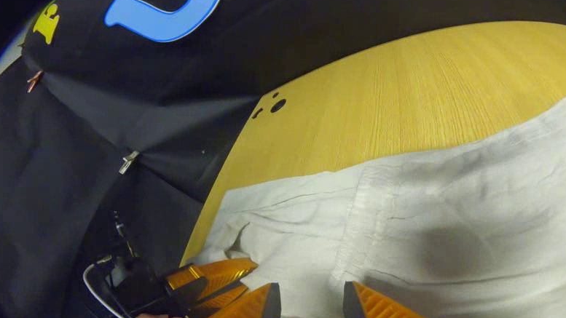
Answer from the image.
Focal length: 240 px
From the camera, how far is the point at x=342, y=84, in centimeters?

50.2 cm

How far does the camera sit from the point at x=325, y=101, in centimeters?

51.8 cm

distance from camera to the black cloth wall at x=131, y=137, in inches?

28.6 in

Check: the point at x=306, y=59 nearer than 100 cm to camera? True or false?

true

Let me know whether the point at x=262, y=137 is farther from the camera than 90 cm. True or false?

false

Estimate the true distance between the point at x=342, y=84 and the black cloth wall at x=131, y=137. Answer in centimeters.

72.9 cm

